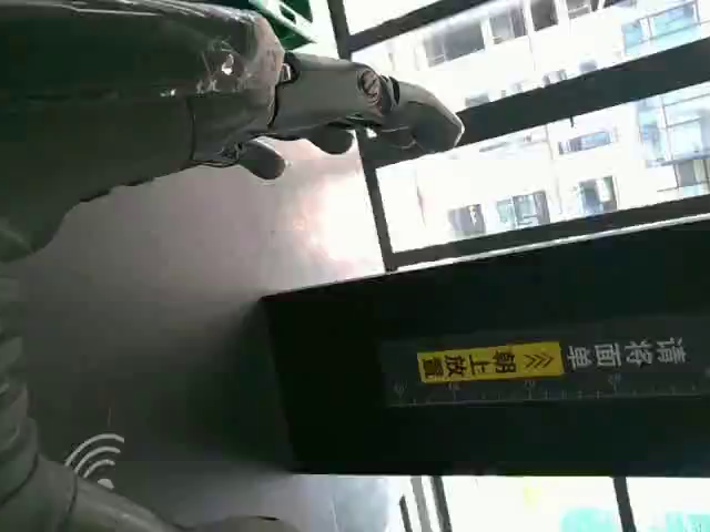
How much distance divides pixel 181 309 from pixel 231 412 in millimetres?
80

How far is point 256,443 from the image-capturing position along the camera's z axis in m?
0.336

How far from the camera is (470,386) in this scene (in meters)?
0.308

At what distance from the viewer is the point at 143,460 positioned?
0.794ft

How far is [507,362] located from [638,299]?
8.2cm

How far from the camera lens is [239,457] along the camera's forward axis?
0.315 meters

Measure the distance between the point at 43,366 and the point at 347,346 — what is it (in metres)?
0.193

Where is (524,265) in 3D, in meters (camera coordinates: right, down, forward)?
(0.103, 0.000, 0.292)

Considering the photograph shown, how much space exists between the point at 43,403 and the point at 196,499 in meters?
0.114

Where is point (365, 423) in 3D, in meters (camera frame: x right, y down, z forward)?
(0.007, 0.114, 0.342)

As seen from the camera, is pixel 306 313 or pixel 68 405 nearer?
pixel 68 405

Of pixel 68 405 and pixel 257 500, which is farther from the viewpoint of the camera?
pixel 257 500

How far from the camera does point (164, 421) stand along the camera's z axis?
0.858ft

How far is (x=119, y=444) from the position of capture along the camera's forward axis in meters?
0.230

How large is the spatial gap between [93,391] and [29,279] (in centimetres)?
6.0

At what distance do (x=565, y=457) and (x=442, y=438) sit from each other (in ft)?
0.247

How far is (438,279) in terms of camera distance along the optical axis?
31.3cm

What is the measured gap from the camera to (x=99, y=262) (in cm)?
24.0

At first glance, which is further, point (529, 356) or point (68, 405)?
point (529, 356)

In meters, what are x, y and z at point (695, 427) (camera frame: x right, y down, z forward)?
(0.185, 0.088, 0.259)

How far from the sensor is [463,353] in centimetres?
30.9
